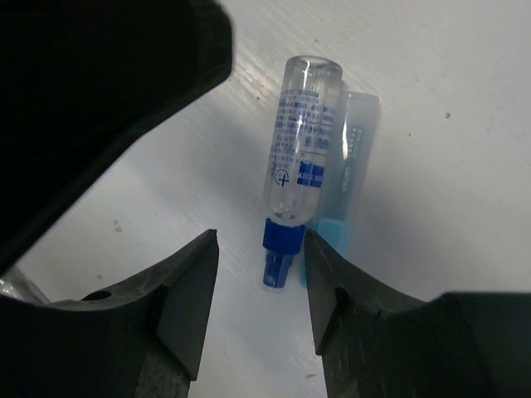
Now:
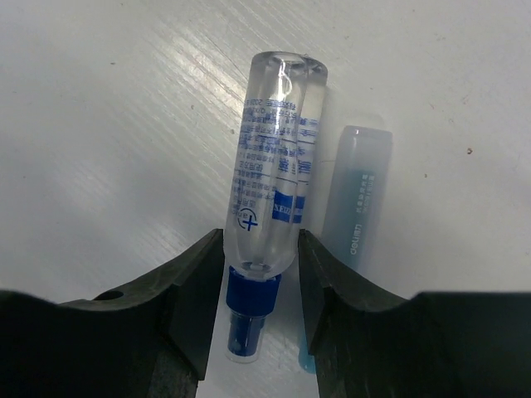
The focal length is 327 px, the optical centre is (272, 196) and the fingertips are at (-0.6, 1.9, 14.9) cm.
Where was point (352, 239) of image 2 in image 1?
[342, 178]
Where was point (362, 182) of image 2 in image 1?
[352, 133]
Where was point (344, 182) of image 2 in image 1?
[340, 137]
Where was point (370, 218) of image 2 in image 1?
[359, 163]
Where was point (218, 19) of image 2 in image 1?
[251, 15]
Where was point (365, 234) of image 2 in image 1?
[354, 176]
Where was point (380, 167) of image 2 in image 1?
[368, 123]
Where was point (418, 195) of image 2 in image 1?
[402, 149]
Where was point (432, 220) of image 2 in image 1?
[415, 171]
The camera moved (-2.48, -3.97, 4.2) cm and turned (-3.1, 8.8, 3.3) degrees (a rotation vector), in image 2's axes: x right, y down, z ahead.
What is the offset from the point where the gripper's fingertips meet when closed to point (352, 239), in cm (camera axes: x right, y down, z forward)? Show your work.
Match in image 1: (342, 178)
Lens distortion: small
Without the rotation = (342, 178) rotated by (3.1, -8.8, -3.3) degrees = (289, 158)
Parallax in y = 158 - 239 = -81 px
Pixels from centre = 158 - 196 = -38 px
Depth = (focal length × move down - pixels from centre × move ahead) / parallax = (327 × (-3.97) - (-38) × 4.2) / (-81) = (-1298.19 - (-159.6)) / (-81) = -1138.59 / (-81) = 14.1 cm
Right of the camera = (x - centre x) × depth / focal length = (352 - 272) × 14.1 / 327 = 3.4 cm
Down from the camera = (y - centre y) × depth / focal length = (239 - 196) × 14.1 / 327 = 1.9 cm
From the fingertips = (right, down, depth) - fingertips = (3.4, 1.9, 14.1) - (-0.6, 1.9, 14.9) = (4.0, 0.0, -0.8) cm
Between the fingers? maybe
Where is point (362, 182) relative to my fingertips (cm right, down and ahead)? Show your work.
Match in image 1: (352, 133)
Lens distortion: small
Without the rotation = (352, 133) rotated by (3.1, -8.8, -3.3) degrees = (297, 113)
Parallax in y = 113 - 182 = -69 px
Pixels from centre = 113 - 196 = -83 px
Depth = (focal length × move down - pixels from centre × move ahead) / parallax = (327 × (-3.97) - (-83) × 4.2) / (-69) = (-1298.19 - (-348.6)) / (-69) = -949.59 / (-69) = 13.8 cm
Right of the camera = (x - centre x) × depth / focal length = (362 - 272) × 13.8 / 327 = 3.8 cm
Down from the camera = (y - centre y) × depth / focal length = (182 - 196) × 13.8 / 327 = -0.6 cm
From the fingertips = (right, down, depth) - fingertips = (3.8, -0.6, 13.8) - (-0.6, 1.9, 14.9) = (4.4, -2.5, -1.1) cm
Between the fingers? no
